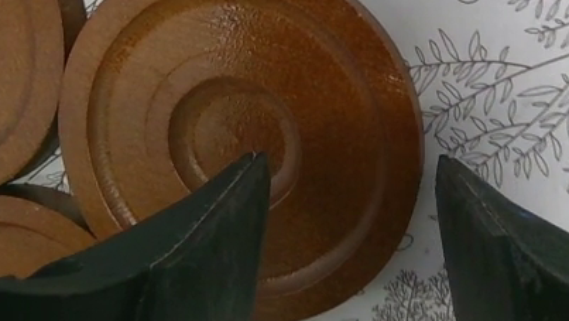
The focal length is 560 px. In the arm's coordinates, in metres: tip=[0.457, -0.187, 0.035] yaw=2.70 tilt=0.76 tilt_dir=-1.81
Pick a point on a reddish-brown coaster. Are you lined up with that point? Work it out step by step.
Reddish-brown coaster: pixel (219, 57)
Going straight down, the gripper lands at: (353, 167)
Error right in the picture: about -0.038 m
Error up in the picture: about 0.029 m
Picture right, in the arm's axes = (cos(yaw), sin(yaw)) = (cos(2.70), sin(2.70)) = (-0.904, 0.427)
Picture up, in the arm's axes = (-sin(yaw), cos(yaw)) = (-0.427, -0.904)
Move = error right * picture right + error up * picture up = -0.038 * (-0.904, 0.427) + 0.029 * (-0.427, -0.904) = (0.022, -0.042) m
Target = tip + move = (0.457, -0.187) + (0.022, -0.042) = (0.479, -0.229) m
Length of the move = sqrt(0.022^2 + (-0.042)^2) = 0.047 m
Lined up (within 0.02 m)? 0.047 >= 0.02, so no
